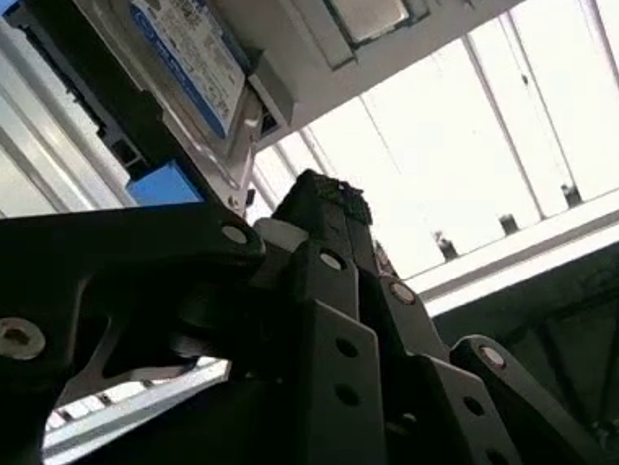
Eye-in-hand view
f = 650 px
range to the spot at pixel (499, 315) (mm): 1448
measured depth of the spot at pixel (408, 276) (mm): 425
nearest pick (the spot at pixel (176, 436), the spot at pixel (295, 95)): spot at pixel (176, 436)
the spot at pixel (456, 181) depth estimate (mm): 391
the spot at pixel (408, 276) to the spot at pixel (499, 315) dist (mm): 1095
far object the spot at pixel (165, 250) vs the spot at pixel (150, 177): spot at pixel (150, 177)
